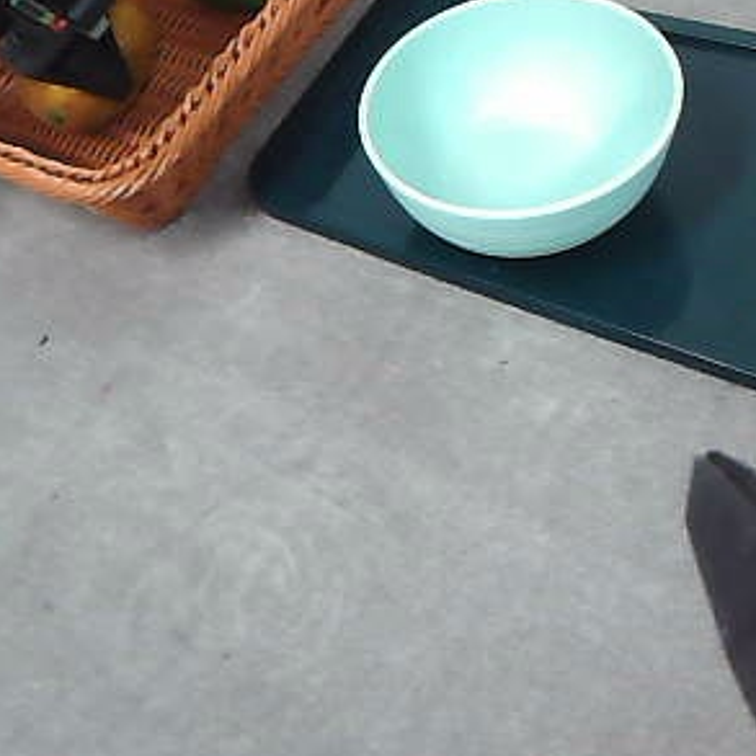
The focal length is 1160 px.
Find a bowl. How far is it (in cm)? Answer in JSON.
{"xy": [517, 114], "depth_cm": 49.1}
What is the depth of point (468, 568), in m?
0.391
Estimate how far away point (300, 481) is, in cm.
42.6
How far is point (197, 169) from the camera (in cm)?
52.0
